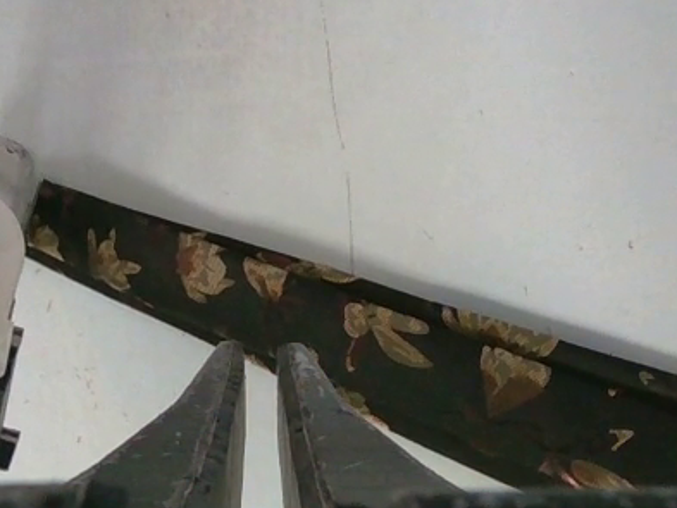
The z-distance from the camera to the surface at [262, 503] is 29 cm.
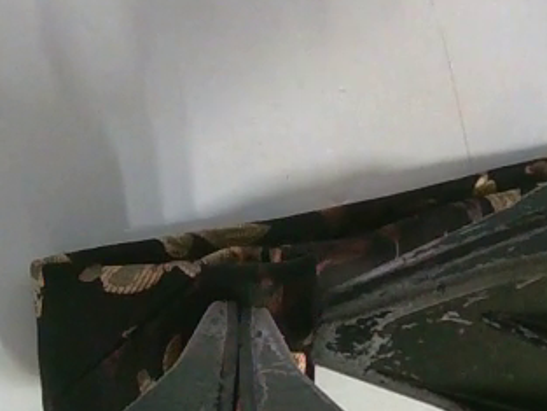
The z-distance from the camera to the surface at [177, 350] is 15 cm.
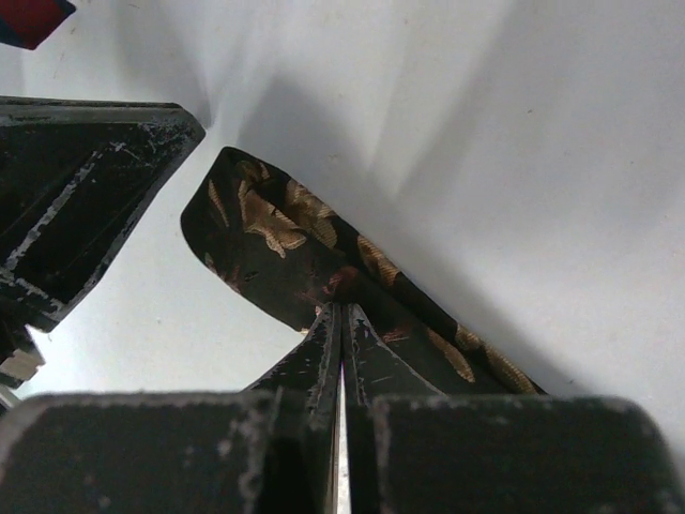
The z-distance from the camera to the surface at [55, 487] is 3 cm.
